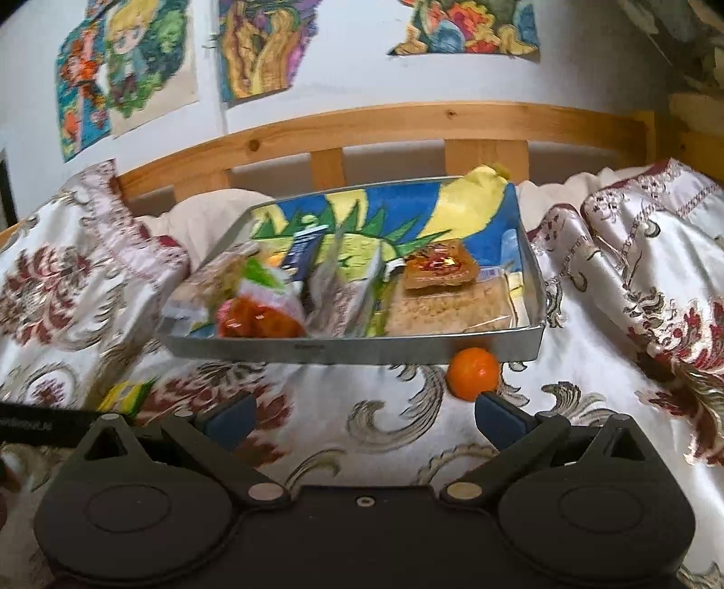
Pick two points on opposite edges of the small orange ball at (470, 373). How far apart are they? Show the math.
Actual span ≈ 3.5 cm
Edge pixels: (448, 385), (497, 361)
Span in the image = √((497 − 448)² + (385 − 361)²) = 55 px
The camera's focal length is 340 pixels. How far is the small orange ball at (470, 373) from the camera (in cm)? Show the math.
Depth = focal length × actual span / span in the image = 340 × 3.5 / 55 = 21.6 cm
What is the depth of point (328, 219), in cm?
42.7
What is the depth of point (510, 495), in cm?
5.1
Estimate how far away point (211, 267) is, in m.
0.334
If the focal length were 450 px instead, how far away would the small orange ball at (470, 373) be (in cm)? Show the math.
Depth = focal length × actual span / span in the image = 450 × 3.5 / 55 = 28.6 cm
